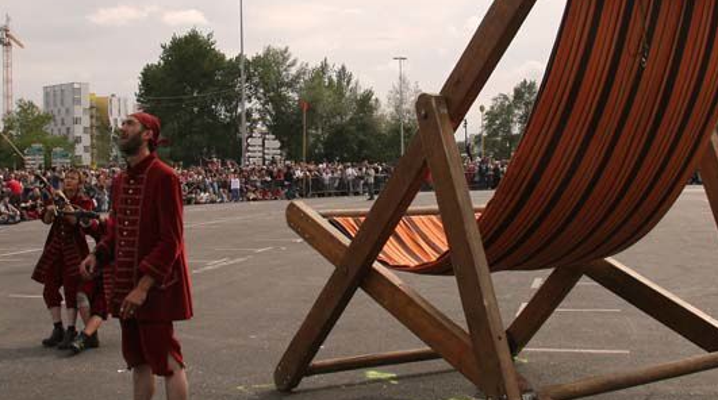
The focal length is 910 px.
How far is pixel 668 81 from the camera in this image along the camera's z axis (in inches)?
168

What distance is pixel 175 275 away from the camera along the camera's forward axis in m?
5.06

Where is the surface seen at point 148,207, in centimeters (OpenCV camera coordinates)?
(-118, 4, 512)

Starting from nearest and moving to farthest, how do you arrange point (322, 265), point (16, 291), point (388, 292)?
point (388, 292) → point (16, 291) → point (322, 265)

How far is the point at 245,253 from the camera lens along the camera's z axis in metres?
16.4

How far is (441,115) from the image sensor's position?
170 inches

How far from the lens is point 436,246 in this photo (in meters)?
5.93

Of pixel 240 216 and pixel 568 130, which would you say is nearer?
pixel 568 130

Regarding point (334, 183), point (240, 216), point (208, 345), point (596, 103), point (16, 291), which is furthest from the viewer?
point (334, 183)

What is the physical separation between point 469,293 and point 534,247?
2.15ft

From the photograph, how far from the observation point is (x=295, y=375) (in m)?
5.98

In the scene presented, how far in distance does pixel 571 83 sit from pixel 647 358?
137 inches

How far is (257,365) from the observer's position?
6965mm

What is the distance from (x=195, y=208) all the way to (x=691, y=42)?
36.6 metres

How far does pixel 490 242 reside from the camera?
4.63m

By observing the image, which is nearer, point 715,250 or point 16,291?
point 16,291

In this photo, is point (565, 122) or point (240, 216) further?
point (240, 216)

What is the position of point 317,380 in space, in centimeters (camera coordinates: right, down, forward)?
(-29, 126, 648)

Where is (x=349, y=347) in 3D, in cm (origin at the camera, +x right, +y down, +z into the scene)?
(-8, 120, 756)

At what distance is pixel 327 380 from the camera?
6.46m

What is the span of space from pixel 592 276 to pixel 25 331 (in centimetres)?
554

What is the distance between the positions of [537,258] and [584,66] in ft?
4.00

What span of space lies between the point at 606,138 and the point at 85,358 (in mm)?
4938
